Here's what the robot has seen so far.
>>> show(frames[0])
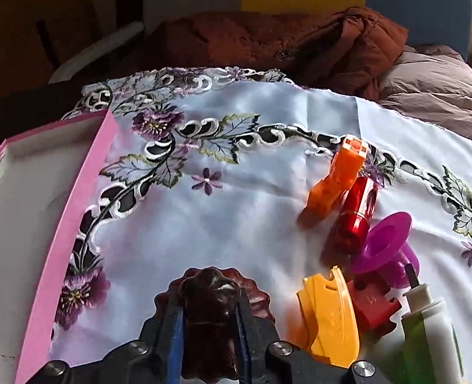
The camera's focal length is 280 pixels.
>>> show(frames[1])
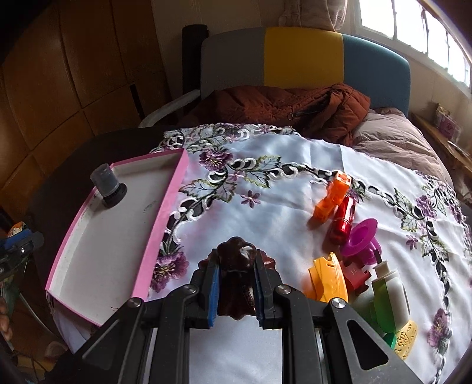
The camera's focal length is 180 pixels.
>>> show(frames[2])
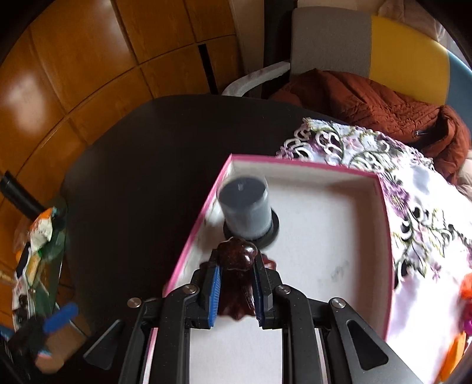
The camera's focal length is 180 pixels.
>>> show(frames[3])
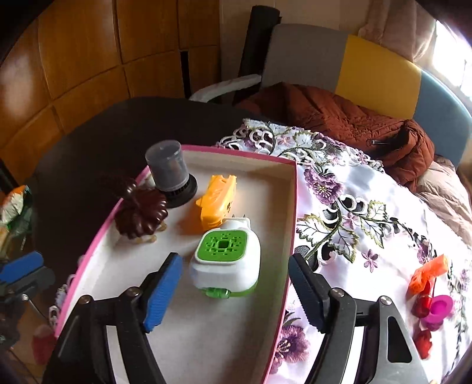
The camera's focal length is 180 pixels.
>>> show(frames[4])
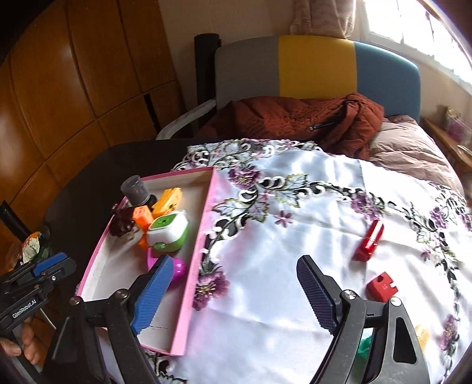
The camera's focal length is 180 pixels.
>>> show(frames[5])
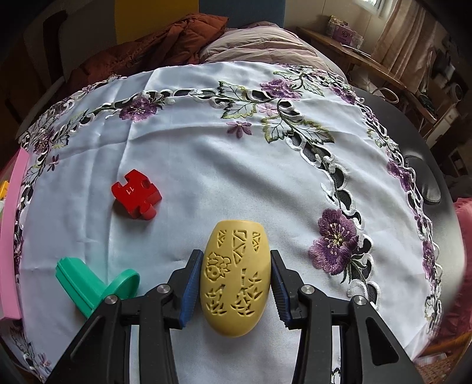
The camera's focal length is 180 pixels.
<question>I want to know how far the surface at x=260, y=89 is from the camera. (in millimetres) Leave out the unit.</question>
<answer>227</answer>
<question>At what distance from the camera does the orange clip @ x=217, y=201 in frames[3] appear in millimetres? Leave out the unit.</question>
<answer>184</answer>
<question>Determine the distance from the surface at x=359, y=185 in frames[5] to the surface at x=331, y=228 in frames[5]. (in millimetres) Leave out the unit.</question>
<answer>73</answer>
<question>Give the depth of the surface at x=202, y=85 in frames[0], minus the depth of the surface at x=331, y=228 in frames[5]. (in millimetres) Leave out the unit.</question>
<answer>221</answer>
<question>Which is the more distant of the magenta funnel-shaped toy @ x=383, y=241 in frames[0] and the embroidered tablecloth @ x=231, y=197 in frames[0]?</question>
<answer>embroidered tablecloth</answer>
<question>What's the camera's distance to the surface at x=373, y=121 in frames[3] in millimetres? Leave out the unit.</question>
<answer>446</answer>
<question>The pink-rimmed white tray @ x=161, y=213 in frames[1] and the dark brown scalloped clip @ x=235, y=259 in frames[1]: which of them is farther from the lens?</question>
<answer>pink-rimmed white tray</answer>
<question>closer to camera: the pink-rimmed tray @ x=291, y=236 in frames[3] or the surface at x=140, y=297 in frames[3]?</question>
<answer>surface at x=140, y=297 in frames[3]</answer>
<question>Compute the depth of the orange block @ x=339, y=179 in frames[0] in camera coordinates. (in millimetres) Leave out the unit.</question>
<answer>209</answer>
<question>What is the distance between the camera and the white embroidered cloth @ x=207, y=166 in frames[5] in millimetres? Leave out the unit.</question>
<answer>168</answer>
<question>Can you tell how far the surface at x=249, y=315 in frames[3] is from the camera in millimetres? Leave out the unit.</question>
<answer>137</answer>
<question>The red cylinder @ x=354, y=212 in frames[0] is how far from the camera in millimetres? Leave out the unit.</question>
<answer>197</answer>
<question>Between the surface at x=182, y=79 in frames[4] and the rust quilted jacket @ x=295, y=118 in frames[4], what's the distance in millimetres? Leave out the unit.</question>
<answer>1138</answer>
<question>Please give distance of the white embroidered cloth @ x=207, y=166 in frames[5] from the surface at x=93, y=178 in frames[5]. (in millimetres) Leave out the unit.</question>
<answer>130</answer>
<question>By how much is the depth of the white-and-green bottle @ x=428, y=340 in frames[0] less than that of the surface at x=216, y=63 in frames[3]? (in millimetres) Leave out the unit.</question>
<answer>927</answer>
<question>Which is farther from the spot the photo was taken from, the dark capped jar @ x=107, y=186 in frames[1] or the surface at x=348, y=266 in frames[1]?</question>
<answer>dark capped jar @ x=107, y=186 in frames[1]</answer>
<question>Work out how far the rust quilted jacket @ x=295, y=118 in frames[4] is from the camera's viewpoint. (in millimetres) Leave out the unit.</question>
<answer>587</answer>
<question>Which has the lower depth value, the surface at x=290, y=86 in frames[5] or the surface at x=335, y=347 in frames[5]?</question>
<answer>surface at x=335, y=347 in frames[5]</answer>
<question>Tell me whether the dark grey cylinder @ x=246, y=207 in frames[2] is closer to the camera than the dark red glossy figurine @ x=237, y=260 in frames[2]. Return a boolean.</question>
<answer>false</answer>
